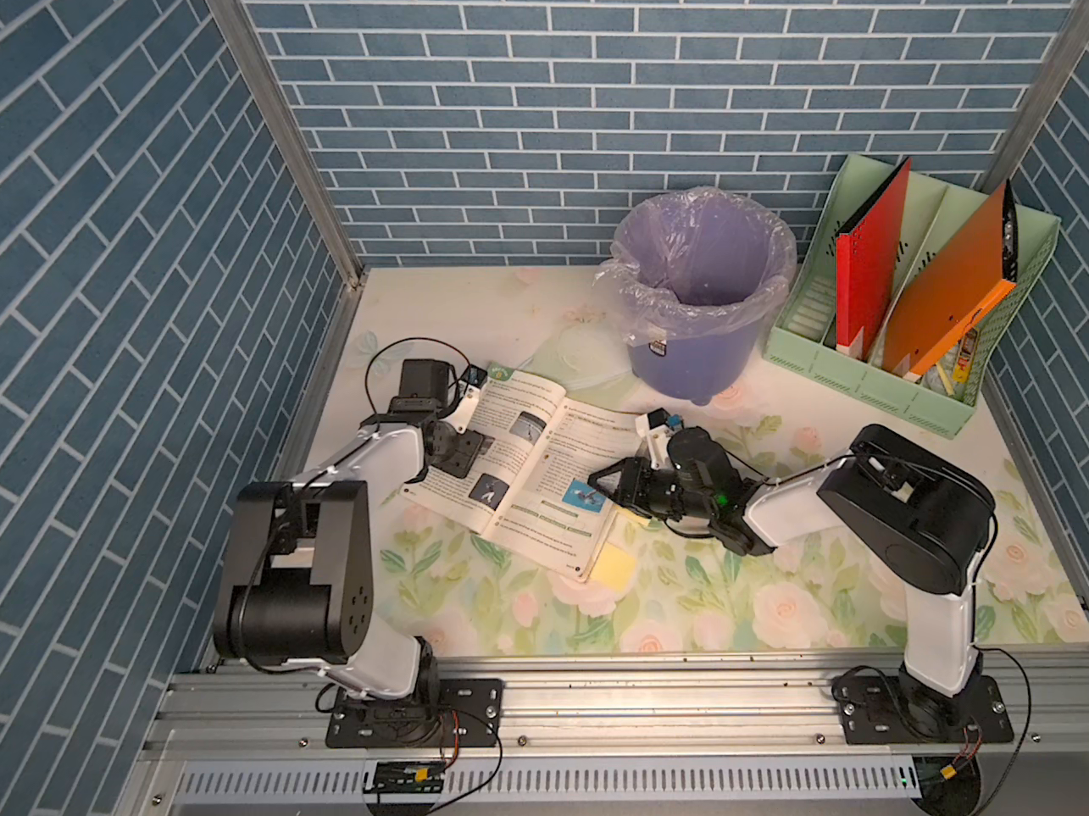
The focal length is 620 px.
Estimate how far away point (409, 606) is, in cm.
83.5
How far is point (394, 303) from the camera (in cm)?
118.6
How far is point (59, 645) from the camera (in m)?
0.616
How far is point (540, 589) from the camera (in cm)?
85.1
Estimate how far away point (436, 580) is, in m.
0.852
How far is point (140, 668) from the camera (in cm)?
72.3
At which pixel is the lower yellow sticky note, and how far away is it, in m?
(614, 568), 0.865 m
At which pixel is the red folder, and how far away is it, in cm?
(868, 247), 88.4 cm
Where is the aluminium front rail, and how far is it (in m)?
(671, 740), 0.741 m
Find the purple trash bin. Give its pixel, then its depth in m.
(697, 272), 1.045 m
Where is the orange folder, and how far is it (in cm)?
(975, 268), 80.1 cm
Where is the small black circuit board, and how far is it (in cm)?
(403, 776), 72.8 cm
